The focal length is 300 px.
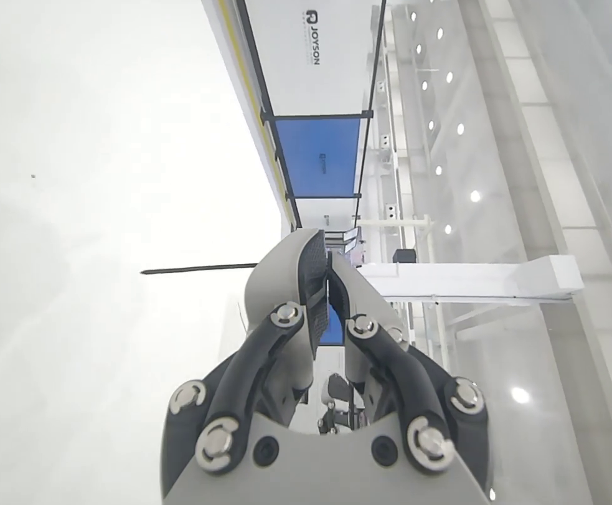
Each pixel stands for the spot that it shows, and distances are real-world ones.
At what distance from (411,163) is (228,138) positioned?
504.3 cm

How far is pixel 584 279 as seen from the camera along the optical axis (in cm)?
221.2

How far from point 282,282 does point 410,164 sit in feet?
17.473

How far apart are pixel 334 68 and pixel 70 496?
8.532 feet

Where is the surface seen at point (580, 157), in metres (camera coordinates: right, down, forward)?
(2.599, -0.903, 2.468)

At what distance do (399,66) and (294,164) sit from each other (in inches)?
141.00

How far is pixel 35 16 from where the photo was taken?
0.152 meters

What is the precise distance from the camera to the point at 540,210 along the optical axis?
2.802 meters

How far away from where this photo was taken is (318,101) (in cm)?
247.4

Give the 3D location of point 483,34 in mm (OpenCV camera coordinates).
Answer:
(2428, -2997, 3651)

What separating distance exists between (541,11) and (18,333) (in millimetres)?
4681

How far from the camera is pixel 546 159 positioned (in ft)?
8.444

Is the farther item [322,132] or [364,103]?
[322,132]

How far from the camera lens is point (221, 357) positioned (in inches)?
16.37

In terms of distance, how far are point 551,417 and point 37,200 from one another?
383.0cm

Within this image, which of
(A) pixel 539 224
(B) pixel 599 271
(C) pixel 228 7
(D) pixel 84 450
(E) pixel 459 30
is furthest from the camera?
(E) pixel 459 30

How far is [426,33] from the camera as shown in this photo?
470.2cm

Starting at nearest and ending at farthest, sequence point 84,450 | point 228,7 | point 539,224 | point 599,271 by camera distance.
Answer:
point 84,450, point 228,7, point 599,271, point 539,224

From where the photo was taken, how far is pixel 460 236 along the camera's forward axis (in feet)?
13.272

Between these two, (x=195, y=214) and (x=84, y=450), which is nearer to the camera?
(x=84, y=450)

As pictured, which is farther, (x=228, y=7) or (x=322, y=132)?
(x=322, y=132)

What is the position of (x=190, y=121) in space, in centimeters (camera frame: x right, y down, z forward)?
(-12.7, -14.5, 31.9)

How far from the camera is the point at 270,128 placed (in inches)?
109.82
